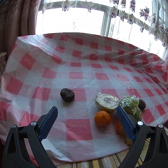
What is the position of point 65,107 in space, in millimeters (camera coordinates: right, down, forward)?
(-49, 62, 204)

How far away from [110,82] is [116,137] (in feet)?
0.739

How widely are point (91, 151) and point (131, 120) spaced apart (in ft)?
0.376

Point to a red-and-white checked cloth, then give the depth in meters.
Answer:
(79, 76), 0.328 meters

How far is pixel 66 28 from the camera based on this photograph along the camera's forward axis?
1.682 feet

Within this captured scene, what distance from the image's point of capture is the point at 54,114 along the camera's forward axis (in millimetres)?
100

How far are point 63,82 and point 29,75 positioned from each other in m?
0.142

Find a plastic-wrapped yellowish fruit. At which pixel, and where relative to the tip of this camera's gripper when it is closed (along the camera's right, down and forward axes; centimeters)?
[107,102], offset (5.2, 0.9, 5.7)

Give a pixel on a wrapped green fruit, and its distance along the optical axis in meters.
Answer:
(131, 106), 0.157 meters

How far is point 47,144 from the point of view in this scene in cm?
11.0

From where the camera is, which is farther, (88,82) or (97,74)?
(97,74)

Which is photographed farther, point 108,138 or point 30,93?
point 30,93

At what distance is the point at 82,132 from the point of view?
153mm

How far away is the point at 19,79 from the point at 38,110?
144mm

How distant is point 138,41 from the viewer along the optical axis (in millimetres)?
599

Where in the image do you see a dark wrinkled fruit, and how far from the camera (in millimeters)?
(67, 94), 211 millimeters

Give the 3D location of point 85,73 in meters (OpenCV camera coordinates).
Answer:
(0.008, -0.047, 0.353)

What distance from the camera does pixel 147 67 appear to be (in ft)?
1.531

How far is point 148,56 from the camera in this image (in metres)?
0.454

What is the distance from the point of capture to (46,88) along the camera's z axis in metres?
0.251

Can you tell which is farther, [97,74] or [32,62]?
[97,74]
